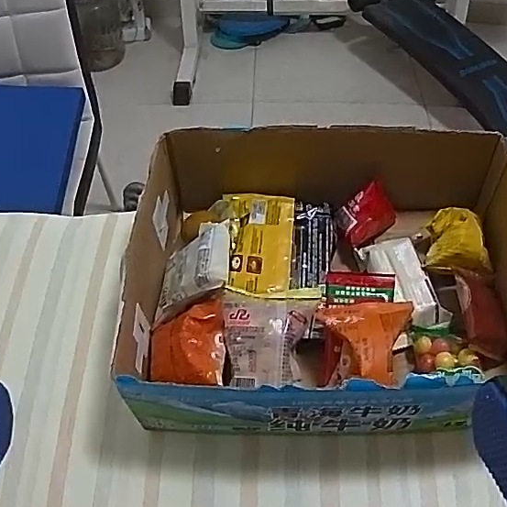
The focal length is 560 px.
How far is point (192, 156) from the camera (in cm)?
51.8
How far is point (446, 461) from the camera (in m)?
0.408
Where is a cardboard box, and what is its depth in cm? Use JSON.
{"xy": [327, 159], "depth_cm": 51.0}
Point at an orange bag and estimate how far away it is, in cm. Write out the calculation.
Position in the image: (188, 343)
Edges: (151, 337), (224, 341)
Size in pixels = sqrt((224 - 151)^2 + (341 - 337)^2) = 73 px
Actual size: about 5.9 cm
Distance from the camera = focal length * actual size / size in pixels = 560 * 5.9 / 73 = 45.3 cm
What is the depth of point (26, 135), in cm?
97.2
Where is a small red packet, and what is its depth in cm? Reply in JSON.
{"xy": [367, 209], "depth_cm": 53.1}
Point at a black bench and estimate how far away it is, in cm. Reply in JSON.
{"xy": [474, 67], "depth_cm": 161.6}
